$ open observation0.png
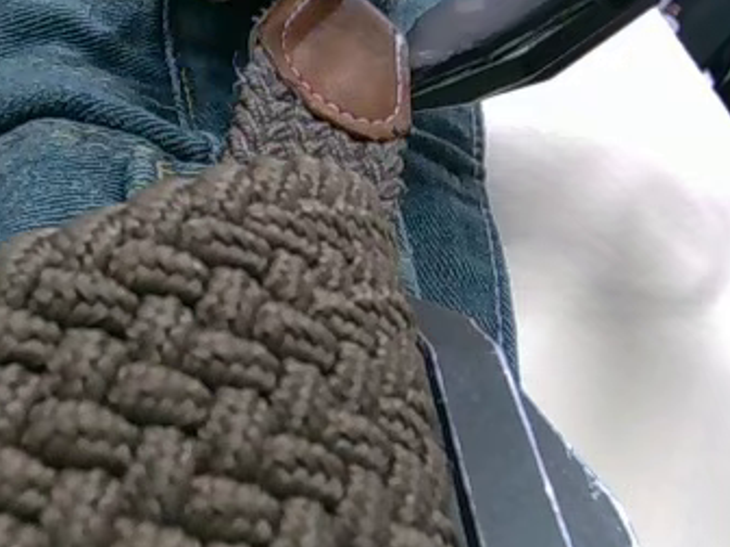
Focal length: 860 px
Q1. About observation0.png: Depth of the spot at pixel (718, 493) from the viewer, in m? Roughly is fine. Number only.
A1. 0.17

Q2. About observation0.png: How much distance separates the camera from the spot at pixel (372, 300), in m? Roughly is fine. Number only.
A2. 0.07

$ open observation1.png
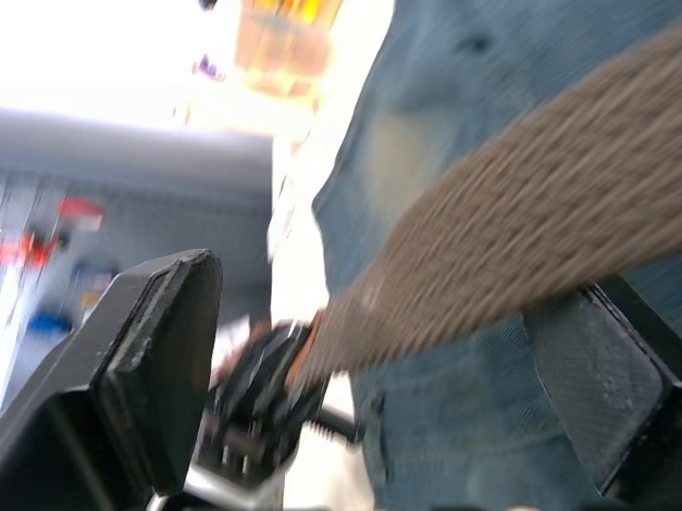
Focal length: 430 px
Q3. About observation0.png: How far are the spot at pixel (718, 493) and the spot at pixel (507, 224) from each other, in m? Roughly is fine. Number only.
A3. 0.07

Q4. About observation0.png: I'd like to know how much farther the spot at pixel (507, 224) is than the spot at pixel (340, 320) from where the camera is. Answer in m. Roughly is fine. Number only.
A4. 0.14

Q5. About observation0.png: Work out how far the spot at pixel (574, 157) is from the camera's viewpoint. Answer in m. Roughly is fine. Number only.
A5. 0.25

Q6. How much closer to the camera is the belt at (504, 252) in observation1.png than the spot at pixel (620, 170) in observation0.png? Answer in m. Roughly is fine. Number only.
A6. 0.19

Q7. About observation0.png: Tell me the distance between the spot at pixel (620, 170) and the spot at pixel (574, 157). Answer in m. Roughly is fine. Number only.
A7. 0.02

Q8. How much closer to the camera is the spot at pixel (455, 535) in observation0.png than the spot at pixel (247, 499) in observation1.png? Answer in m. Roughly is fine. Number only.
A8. 0.13

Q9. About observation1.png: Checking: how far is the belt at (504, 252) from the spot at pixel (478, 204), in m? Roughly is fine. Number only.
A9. 0.01

